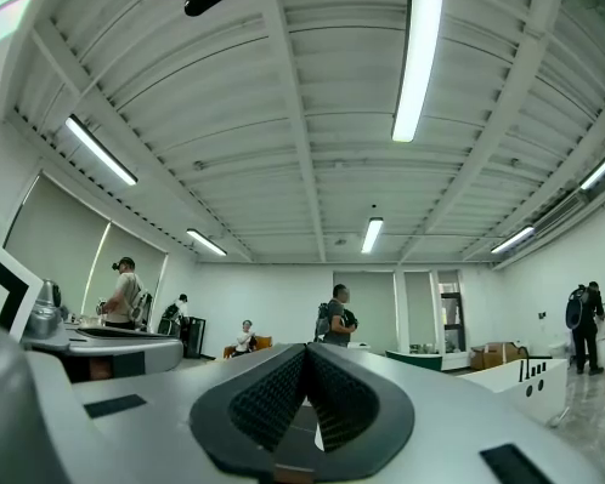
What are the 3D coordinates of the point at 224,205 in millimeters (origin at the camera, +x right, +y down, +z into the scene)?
(-1309, -619, 2944)

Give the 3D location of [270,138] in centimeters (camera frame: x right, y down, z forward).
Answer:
(-33.9, -108.4, 179.5)

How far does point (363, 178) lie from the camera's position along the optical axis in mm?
2213

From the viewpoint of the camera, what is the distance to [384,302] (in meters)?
4.123

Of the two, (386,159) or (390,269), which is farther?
(390,269)

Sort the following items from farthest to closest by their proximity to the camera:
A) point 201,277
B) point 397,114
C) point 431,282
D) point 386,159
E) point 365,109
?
point 201,277 → point 431,282 → point 386,159 → point 365,109 → point 397,114

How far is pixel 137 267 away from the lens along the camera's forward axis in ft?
11.382

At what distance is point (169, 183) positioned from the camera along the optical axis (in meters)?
2.216

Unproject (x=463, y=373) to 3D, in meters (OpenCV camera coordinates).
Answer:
(3.623, 2.898, 2.691)

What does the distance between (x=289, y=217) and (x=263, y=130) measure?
5.370 ft

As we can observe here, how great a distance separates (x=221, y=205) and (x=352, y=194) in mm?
2098

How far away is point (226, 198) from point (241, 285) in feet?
8.824

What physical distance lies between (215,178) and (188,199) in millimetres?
649

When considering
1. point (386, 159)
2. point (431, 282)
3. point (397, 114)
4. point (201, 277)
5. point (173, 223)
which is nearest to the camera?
point (397, 114)

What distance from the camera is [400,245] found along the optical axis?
384.2cm

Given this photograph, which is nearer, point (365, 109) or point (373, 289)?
point (365, 109)

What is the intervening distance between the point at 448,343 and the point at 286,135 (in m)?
5.587

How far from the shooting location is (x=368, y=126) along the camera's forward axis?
157.0cm

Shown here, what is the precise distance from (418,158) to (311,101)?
1325 millimetres

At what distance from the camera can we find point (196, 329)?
398.6 cm

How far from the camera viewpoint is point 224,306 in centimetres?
446.3

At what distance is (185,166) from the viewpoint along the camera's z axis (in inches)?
83.94

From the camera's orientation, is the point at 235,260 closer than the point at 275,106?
No
